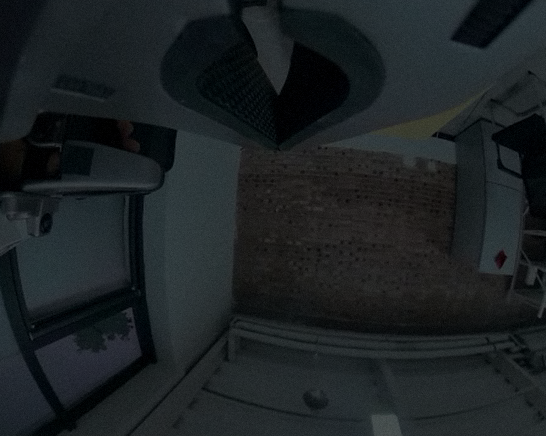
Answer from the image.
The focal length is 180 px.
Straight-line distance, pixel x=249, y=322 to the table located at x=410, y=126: 7.4 ft.
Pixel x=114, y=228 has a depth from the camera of 3.6 ft.
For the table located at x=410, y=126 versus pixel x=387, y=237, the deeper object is pixel x=387, y=237.
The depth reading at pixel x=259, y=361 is 5.7 ft.
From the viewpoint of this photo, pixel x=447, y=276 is 5.1 ft away.
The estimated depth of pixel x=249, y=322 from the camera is 6.3 ft.
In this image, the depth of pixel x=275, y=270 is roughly 6.9 ft.
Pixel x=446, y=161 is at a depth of 5.3 ft.
